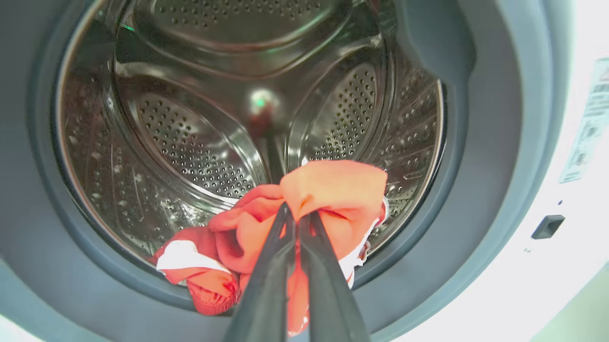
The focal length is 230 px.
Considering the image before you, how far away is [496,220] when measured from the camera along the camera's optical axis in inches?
5.73

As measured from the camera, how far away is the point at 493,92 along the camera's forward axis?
123 mm

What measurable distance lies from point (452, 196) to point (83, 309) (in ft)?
0.883

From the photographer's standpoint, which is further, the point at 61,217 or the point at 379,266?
the point at 379,266

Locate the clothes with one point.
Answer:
(336, 187)

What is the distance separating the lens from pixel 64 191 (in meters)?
0.169

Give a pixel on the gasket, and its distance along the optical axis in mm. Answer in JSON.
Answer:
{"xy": [490, 166], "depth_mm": 143}

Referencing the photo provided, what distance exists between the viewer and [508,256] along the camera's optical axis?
17.4 centimetres

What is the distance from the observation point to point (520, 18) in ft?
0.296

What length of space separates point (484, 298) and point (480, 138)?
0.148 metres

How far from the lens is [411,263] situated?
20.3 cm

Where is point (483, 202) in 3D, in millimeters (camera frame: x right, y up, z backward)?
(120, -13, -152)

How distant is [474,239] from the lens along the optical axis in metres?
0.159

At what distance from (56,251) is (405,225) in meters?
0.272

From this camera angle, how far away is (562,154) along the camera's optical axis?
128mm

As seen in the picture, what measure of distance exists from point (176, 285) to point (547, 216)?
308mm

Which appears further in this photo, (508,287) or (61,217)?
(508,287)

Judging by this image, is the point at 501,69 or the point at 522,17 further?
the point at 501,69

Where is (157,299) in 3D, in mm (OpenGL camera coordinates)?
(-127, -102, -198)
